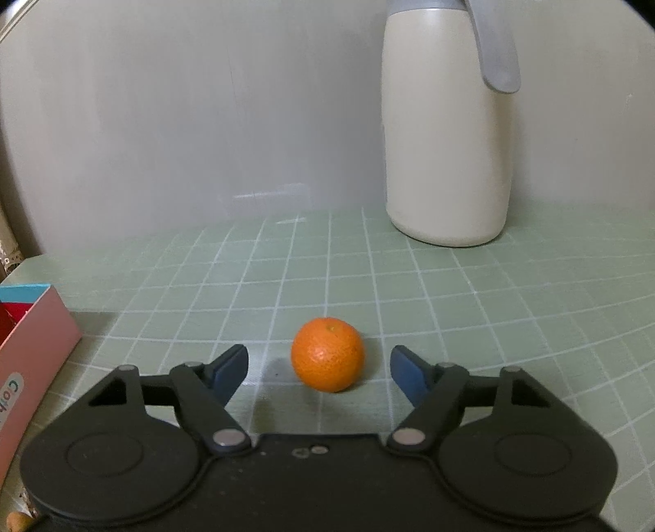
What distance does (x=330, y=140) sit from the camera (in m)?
0.331

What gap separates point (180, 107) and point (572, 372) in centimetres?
46.5

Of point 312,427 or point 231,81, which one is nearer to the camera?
point 312,427

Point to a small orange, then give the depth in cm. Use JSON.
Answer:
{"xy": [328, 355], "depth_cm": 13.8}

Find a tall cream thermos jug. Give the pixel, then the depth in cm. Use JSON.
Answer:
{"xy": [448, 127], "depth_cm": 19.4}

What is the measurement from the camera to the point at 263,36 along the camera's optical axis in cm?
26.3

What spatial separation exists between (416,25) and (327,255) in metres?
0.213

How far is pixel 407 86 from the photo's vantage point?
7.75 inches

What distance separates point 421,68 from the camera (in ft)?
0.590

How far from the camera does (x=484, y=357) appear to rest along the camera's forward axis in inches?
6.04

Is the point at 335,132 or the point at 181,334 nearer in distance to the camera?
the point at 181,334

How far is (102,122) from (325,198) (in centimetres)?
35.7

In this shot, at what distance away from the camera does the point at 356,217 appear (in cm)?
33.1

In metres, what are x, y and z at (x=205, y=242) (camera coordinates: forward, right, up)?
(0.320, -0.127, 0.039)

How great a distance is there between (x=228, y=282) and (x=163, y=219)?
0.779 ft

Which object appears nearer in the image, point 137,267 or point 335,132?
point 137,267

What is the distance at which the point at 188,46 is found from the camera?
0.879ft

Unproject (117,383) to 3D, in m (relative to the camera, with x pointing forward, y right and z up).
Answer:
(0.074, -0.062, -0.032)

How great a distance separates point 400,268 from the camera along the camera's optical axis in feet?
0.783
